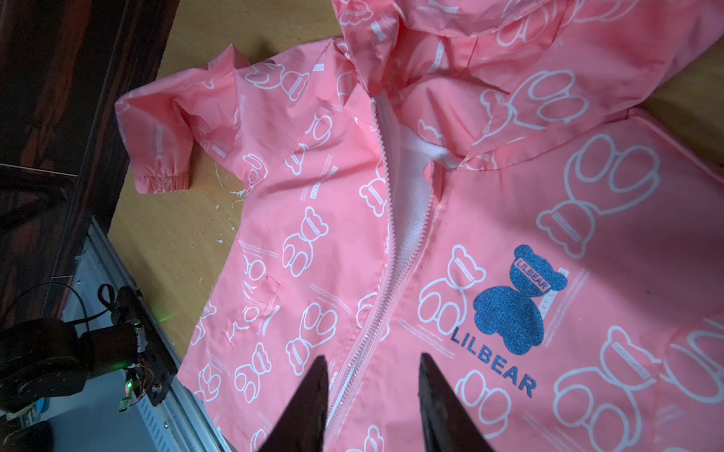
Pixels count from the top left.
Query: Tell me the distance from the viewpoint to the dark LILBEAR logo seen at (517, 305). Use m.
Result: 0.180
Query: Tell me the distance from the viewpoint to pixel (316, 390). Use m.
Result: 0.077
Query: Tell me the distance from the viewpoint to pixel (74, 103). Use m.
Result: 0.449
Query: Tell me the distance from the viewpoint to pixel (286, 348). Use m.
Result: 0.268
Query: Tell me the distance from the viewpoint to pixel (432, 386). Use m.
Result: 0.077
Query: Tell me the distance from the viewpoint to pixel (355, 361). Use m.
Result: 0.236
